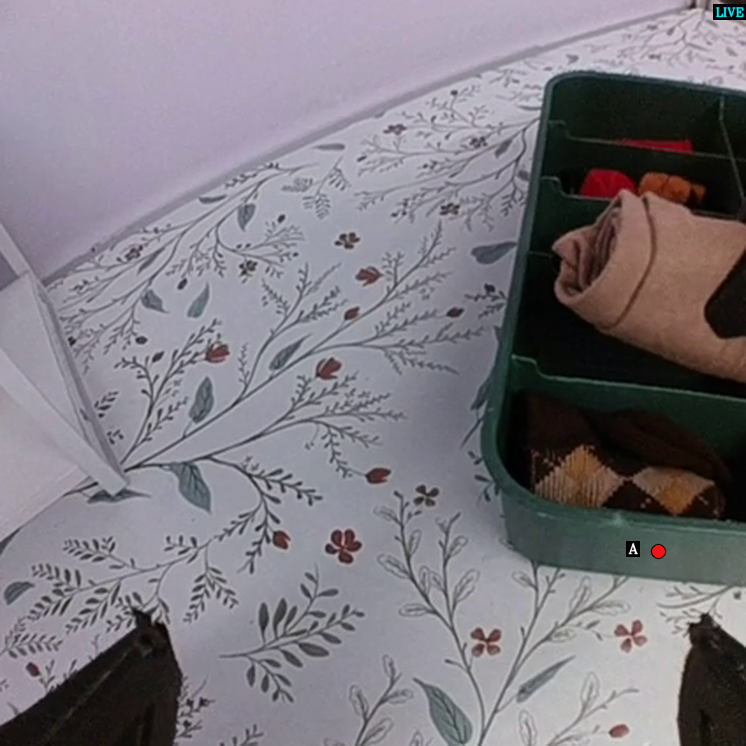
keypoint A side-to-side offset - right by 3.4 inches
